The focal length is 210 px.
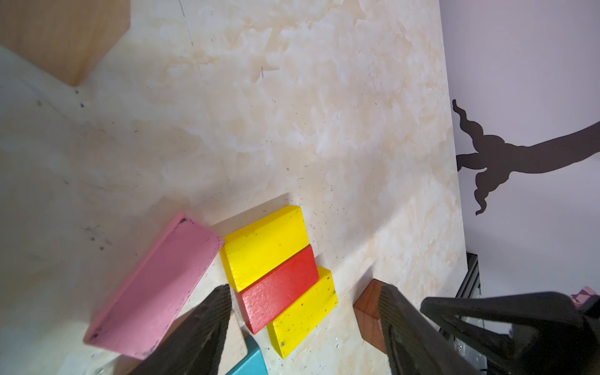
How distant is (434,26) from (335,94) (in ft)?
1.072

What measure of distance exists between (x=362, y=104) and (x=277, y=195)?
0.146 metres

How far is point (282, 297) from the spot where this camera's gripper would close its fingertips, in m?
0.058

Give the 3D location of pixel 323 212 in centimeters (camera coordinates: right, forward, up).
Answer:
(2.0, 19.4, -2.8)

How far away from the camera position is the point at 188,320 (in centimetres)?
7.3

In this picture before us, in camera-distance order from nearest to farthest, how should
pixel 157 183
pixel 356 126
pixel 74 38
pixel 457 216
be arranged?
pixel 74 38
pixel 157 183
pixel 356 126
pixel 457 216

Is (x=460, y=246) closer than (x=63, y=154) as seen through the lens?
No

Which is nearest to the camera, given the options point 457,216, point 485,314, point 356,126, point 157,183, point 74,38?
point 74,38

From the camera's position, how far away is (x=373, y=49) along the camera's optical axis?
252 millimetres

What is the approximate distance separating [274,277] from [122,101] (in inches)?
5.02

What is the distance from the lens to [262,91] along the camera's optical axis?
15.5 centimetres

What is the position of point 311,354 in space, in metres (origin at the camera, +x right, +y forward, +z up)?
(0.009, 0.182, -0.142)

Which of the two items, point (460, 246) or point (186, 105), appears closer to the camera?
point (186, 105)

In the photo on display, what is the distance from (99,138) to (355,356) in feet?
0.898

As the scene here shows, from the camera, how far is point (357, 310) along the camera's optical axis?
8.52 inches

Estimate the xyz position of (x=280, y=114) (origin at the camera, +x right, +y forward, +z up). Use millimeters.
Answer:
(-17, 165, 48)

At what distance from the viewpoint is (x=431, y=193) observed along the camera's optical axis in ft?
1.192

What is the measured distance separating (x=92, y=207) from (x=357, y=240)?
0.687 ft

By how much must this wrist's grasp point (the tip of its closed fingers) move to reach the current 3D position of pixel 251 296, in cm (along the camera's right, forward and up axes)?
(-3.2, 3.6, -1.8)

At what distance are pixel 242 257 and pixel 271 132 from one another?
0.085 meters

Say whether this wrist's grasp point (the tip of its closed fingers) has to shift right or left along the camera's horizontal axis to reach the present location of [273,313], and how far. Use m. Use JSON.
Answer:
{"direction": "left", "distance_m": 0.019}

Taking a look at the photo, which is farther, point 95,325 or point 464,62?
point 464,62

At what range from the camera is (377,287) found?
232 mm

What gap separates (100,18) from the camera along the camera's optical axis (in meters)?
0.084

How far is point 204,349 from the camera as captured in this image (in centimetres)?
7.8

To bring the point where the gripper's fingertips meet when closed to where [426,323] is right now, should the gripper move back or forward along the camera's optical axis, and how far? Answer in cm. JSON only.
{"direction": "back", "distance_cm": 2.4}

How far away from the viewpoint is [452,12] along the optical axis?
0.434 m
